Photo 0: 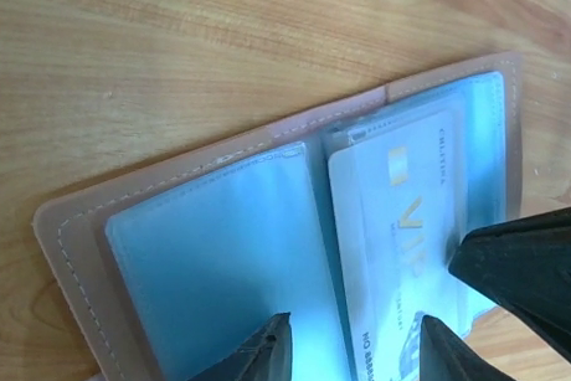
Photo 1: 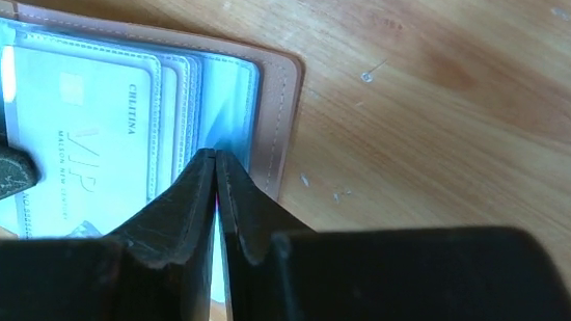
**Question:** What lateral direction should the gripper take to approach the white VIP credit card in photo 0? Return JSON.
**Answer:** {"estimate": "right"}

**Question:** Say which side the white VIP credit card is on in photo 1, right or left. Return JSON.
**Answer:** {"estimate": "left"}

